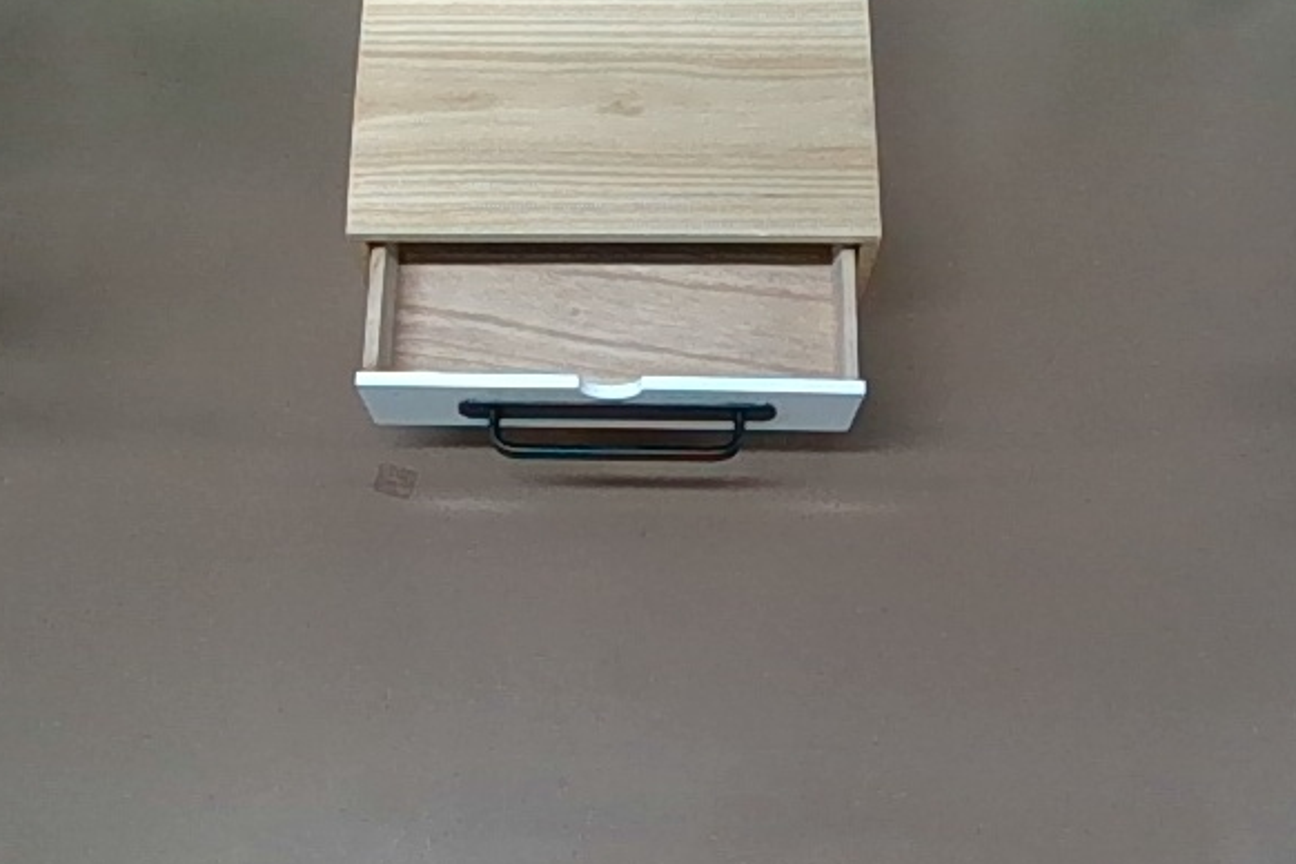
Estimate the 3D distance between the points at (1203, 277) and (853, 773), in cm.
49.3
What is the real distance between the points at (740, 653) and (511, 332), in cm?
28.9
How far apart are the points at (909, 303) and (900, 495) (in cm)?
16.2
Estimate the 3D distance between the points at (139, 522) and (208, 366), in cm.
13.4
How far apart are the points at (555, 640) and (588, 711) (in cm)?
5.8
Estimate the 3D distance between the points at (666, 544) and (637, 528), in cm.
2.5
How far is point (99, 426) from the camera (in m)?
1.126
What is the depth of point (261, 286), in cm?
116.7
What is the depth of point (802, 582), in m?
1.085
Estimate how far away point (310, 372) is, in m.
1.143
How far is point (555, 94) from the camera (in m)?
0.971
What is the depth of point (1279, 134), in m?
1.202
